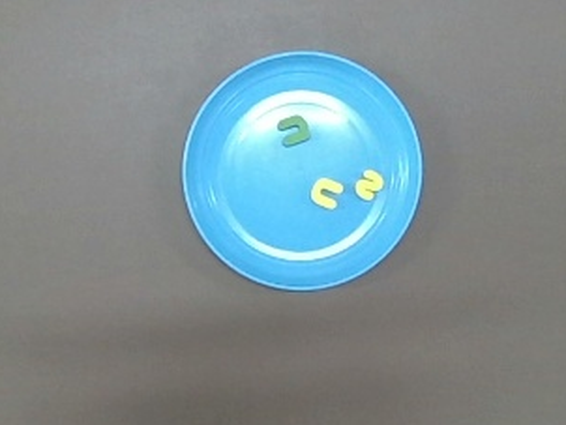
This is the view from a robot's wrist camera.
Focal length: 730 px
Query: how wide would u say the blue plate is
Round it.
Result: 20 centimeters.
Query: For this image, determine the depth of the blue plate. Round it.
Result: 62 centimeters.
